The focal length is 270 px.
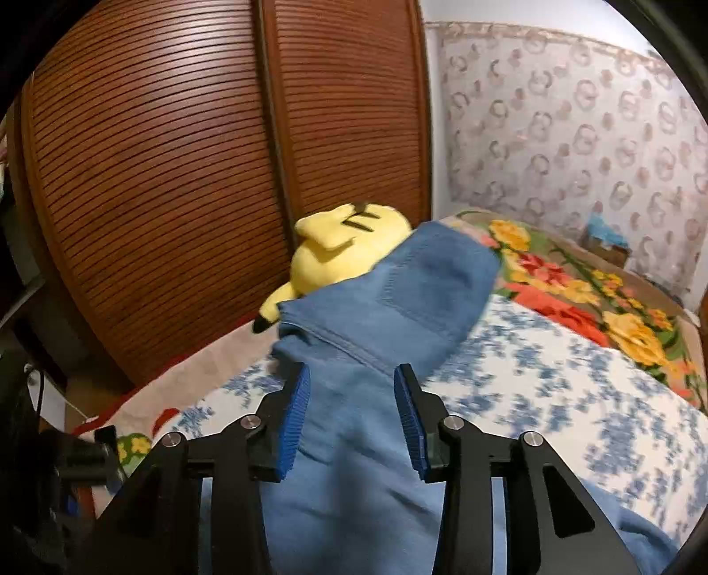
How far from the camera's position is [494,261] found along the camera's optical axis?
0.31 meters

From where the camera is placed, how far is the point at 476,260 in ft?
1.03

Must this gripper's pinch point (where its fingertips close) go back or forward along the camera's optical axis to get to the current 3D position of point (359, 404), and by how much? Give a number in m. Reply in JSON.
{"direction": "forward", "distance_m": 0.061}

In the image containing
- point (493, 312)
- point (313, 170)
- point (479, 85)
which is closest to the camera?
point (493, 312)

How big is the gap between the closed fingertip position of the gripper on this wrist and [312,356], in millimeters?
130

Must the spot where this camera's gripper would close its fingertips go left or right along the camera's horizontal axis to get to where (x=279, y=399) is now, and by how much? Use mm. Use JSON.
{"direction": "left", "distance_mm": 28}

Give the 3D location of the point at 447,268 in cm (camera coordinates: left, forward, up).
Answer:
(-11.7, 32.7, 4.3)

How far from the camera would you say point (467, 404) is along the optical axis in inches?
9.40

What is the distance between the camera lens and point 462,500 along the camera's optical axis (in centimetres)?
4.9

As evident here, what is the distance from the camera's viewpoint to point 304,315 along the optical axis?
0.932 ft

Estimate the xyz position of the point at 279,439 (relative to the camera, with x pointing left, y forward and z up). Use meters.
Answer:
(0.022, 0.075, -0.041)

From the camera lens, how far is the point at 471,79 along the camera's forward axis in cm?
127.7

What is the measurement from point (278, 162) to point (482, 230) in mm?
844

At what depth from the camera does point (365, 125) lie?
0.76 meters

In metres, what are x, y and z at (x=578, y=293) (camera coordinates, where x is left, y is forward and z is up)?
(-0.777, 0.721, 0.032)

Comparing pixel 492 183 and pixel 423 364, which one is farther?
pixel 492 183

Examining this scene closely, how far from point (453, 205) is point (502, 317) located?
191.8 centimetres

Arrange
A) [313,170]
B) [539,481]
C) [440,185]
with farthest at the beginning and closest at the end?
[440,185], [313,170], [539,481]

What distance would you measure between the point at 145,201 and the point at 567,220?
2.07 meters

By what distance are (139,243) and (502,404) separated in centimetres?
72.1

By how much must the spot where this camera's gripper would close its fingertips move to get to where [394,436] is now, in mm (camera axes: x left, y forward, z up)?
(-27, 41, -53)

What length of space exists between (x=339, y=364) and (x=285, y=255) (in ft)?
2.03

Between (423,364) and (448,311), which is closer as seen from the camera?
(423,364)

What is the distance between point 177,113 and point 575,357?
836 millimetres

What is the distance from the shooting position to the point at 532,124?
1.18 meters

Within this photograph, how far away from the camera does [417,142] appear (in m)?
0.96
